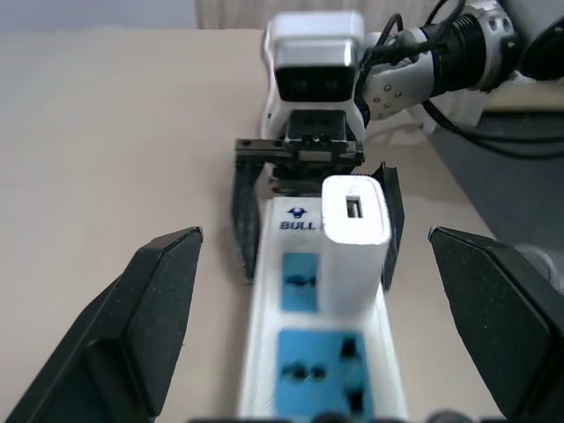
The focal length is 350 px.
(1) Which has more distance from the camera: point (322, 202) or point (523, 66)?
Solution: Point (523, 66), it's more distant.
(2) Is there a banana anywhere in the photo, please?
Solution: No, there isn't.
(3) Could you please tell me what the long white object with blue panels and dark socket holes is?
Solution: A power strip
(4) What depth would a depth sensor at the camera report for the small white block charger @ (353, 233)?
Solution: Around 4.8 inches.
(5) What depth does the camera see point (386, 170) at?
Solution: It's about 8.1 inches away.
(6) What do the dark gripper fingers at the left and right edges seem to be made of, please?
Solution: Black plastic
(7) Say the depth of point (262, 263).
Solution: Around 6.7 inches.
